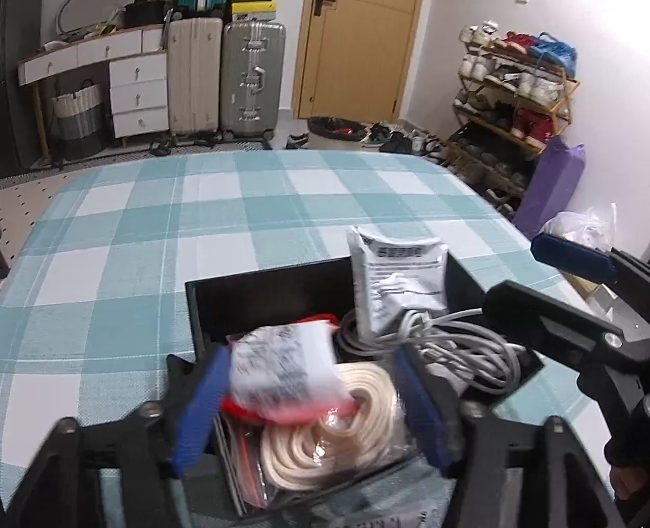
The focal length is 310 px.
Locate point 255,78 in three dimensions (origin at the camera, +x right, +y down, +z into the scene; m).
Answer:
(-0.374, -1.034, 1.474)

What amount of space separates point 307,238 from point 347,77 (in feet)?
7.49

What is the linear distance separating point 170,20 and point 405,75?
1.86 meters

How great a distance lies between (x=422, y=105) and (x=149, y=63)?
6.594 feet

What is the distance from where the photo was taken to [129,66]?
3.876 feet

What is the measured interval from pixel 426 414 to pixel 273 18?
6.434 feet

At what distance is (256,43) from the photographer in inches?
52.53

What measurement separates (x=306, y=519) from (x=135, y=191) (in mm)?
406

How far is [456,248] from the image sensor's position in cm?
35.8

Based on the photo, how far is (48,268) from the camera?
0.22 meters

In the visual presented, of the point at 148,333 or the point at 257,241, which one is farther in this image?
the point at 257,241

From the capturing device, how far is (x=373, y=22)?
5.953 feet

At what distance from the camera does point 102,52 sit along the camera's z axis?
3.419 ft

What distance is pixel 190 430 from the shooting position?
6.9 cm

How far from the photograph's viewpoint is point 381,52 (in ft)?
6.59

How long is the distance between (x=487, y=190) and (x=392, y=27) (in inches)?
60.25

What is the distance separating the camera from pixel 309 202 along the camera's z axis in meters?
0.38

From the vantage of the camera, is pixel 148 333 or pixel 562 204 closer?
pixel 148 333

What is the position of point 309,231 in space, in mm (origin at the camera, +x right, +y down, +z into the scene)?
(-17, -35, 334)

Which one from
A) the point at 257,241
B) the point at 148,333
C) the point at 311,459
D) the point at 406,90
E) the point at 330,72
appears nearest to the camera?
the point at 311,459

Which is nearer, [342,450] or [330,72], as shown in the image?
[342,450]

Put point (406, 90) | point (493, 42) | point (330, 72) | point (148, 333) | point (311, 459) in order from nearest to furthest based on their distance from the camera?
1. point (311, 459)
2. point (148, 333)
3. point (493, 42)
4. point (330, 72)
5. point (406, 90)

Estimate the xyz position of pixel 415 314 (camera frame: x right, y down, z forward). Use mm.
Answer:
(54, 30, 178)
